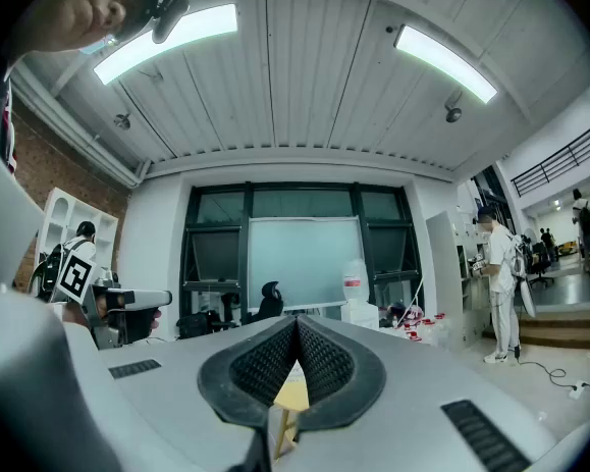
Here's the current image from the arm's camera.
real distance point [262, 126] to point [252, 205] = 110 centimetres
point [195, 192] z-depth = 224 centimetres
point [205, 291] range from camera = 182 centimetres
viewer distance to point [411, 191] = 216 centimetres
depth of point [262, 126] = 164 centimetres
